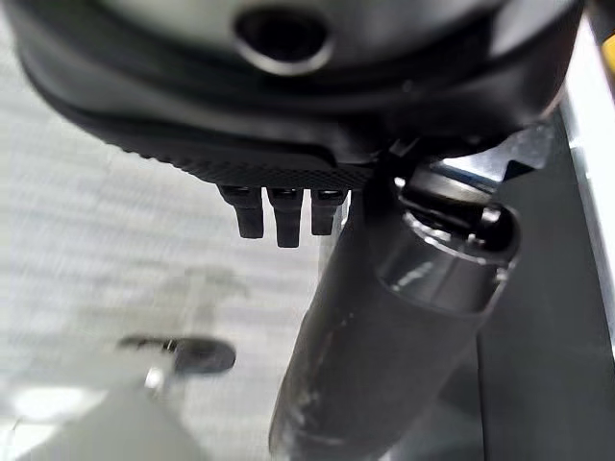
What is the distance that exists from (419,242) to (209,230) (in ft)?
1.781

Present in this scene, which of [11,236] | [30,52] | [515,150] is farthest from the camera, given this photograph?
[11,236]

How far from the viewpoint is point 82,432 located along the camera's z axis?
7.10 inches

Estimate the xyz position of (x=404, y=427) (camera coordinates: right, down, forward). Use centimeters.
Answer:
(2.6, 5.9, 9.3)

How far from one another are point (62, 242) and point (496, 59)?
641mm

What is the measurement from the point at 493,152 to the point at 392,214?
0.087ft

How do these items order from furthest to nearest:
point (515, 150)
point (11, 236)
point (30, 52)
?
1. point (11, 236)
2. point (515, 150)
3. point (30, 52)

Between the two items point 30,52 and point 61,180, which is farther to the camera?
point 61,180

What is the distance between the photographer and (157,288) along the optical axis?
0.517 meters

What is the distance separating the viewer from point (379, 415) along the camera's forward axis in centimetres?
8.9

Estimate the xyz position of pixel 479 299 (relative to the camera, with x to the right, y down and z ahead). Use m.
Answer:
(0.036, 0.013, 0.067)

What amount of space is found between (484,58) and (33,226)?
666 mm

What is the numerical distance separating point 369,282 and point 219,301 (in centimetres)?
50.9

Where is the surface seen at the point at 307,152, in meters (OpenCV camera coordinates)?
(-0.003, -0.019, 0.062)

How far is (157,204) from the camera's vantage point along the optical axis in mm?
542

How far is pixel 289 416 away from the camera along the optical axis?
0.349 feet

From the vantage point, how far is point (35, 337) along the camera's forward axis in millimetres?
451

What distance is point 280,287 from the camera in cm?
56.0

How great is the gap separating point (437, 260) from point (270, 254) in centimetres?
52.0

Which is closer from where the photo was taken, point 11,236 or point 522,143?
point 522,143

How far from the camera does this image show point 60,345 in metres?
0.460

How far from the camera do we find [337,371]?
0.287 feet

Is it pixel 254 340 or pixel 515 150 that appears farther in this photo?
pixel 254 340
